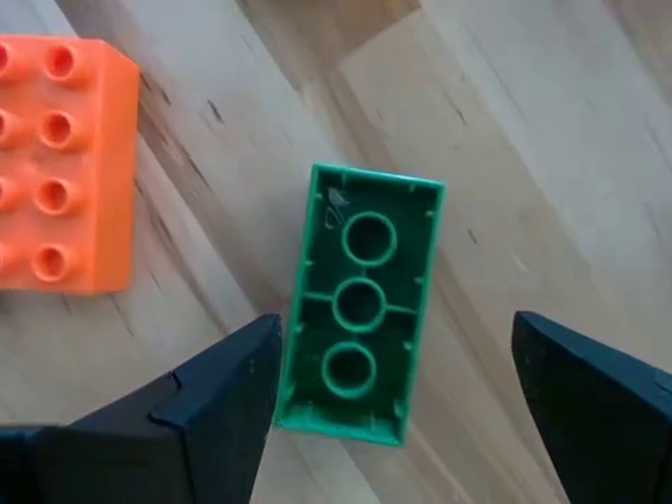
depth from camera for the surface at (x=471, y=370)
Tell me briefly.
Relative to the camera, the surface at (x=471, y=370) sits at a depth of 13.1 cm.
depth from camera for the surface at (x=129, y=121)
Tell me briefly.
Relative to the camera, the surface at (x=129, y=121) sits at a depth of 13.0 cm.
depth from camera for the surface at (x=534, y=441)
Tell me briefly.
Relative to the camera, the surface at (x=534, y=441) sits at a depth of 13.0 cm.
